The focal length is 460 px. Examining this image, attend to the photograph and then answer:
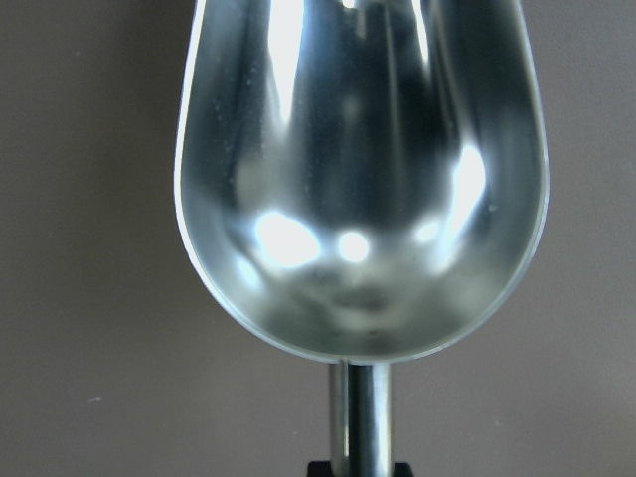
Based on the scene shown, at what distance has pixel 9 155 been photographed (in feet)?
0.586

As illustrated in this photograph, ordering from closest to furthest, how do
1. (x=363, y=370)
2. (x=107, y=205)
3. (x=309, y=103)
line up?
(x=363, y=370), (x=309, y=103), (x=107, y=205)

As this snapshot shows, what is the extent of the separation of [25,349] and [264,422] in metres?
0.116

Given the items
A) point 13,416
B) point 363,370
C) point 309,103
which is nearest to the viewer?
point 363,370

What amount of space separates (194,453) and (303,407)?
0.207 feet

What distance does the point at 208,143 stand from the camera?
147 millimetres

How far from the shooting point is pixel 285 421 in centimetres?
22.0

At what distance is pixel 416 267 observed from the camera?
14.8 cm

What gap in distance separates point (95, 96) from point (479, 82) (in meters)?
0.136

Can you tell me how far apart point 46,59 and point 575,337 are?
0.237 metres

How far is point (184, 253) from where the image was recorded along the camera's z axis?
0.190 meters

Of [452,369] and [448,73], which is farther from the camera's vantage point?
[452,369]

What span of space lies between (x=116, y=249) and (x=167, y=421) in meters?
0.091

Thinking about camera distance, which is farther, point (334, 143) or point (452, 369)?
point (452, 369)

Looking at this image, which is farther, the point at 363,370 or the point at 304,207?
the point at 304,207

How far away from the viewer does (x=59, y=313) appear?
0.667 ft

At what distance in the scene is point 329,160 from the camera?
14.9 centimetres

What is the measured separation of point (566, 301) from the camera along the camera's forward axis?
0.626ft

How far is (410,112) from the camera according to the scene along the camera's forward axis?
149mm

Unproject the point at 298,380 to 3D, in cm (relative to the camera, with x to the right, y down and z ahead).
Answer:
(-0.9, 6.6, 21.1)

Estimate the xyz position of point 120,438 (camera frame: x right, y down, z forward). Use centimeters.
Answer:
(-9.9, 10.0, 22.8)

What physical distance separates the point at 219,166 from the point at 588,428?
0.205m

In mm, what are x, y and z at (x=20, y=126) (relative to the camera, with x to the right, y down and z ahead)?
(-114, -42, 174)
